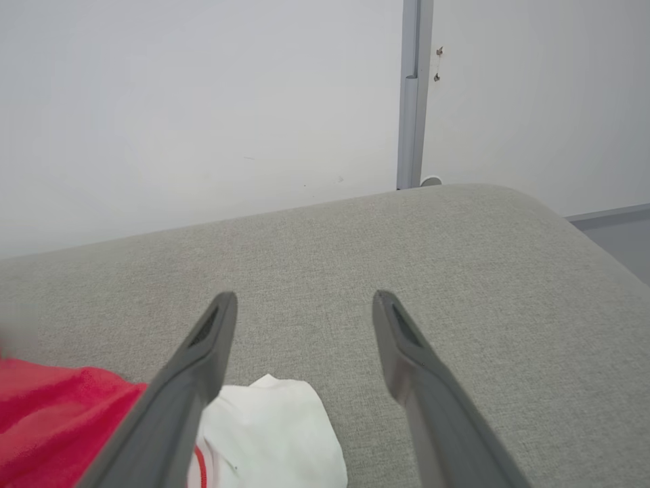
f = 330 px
**What's the camera's distance to the spot at pixel (554, 175)?**
The camera depth at the spot at pixel (554, 175) is 772 mm.

**How far is the spot at pixel (246, 334) from the spot at pixel (157, 234)?**
The distance from the spot at pixel (246, 334) to the spot at pixel (157, 234) is 225 mm.

**what is distance between the spot at pixel (450, 271) and the spot at pixel (554, 175)**
The real-world distance between the spot at pixel (450, 271) and the spot at pixel (554, 175) is approximately 623 mm.

**Which lies at the greater depth: the spot at pixel (575, 77) or the spot at pixel (204, 270)?**
Between the spot at pixel (575, 77) and the spot at pixel (204, 270), the object deeper in the scene is the spot at pixel (575, 77).

**How far apart, point to point, are the spot at pixel (61, 230) and the spot at pixel (575, 77)?**
From the spot at pixel (61, 230) to the spot at pixel (575, 77) it is 973 mm.

**checking depth order, the spot at pixel (450, 271) or the spot at pixel (61, 230) nearer the camera?**
For the spot at pixel (450, 271) versus the spot at pixel (61, 230), closer to the camera is the spot at pixel (450, 271).

**How far away from the viewer does the spot at pixel (157, 234) sit?**
The spot at pixel (157, 234) appears at a camera distance of 414 mm.

